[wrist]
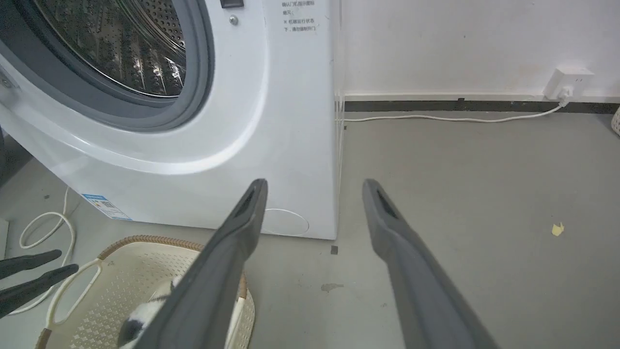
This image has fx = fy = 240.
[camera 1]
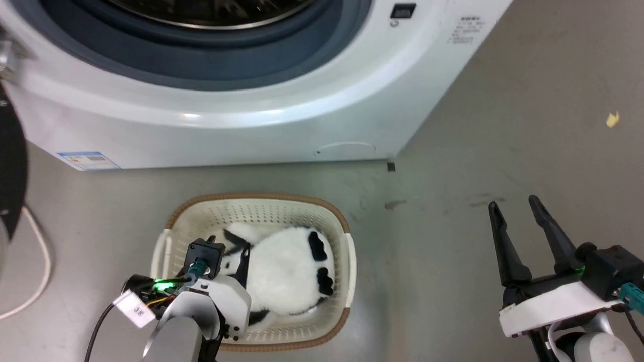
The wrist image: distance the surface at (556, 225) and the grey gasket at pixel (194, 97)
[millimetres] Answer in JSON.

{"value_mm": 782}

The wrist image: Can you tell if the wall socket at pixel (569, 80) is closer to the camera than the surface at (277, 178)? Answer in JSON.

{"value": false}

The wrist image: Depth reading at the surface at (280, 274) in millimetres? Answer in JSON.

{"value_mm": 516}

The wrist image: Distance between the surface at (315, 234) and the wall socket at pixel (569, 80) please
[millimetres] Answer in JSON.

{"value_mm": 881}

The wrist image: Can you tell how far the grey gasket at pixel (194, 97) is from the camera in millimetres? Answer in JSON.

{"value_mm": 314}

